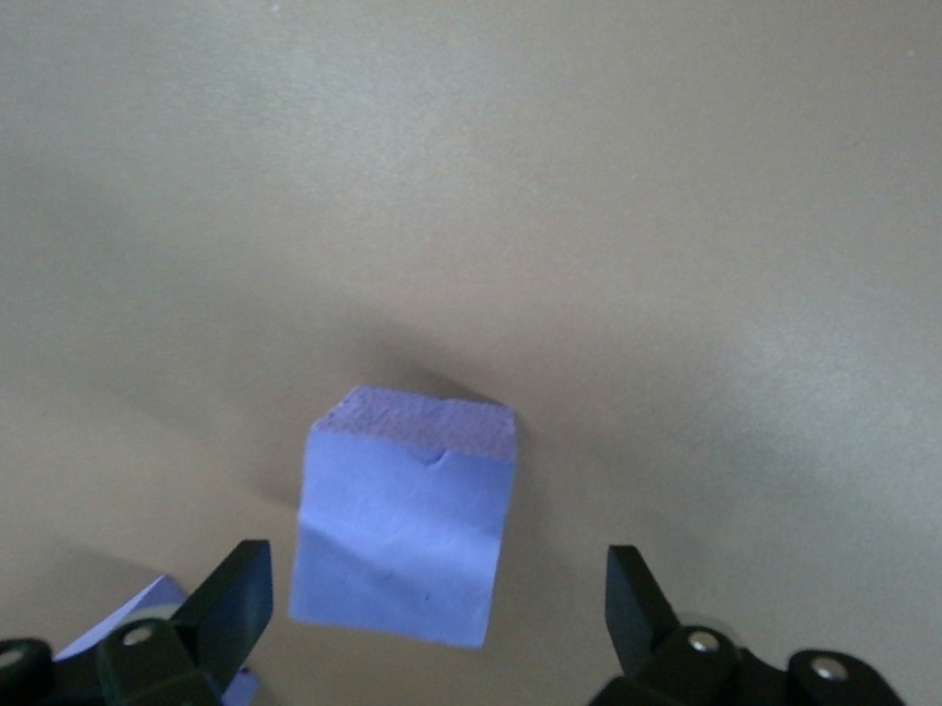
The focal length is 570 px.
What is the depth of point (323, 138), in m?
0.20
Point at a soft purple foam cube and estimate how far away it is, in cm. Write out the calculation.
Pixel: (406, 471)
Endpoints: (301, 497), (502, 529)
Size in the image = √((502 - 301)² + (529 - 497)²) = 204 px
True size ≈ 5.8 cm
Distance from the camera = focal length × true size / size in the image = 570 × 5.8 / 204 = 16.2 cm
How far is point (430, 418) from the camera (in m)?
0.19
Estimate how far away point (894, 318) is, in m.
0.20
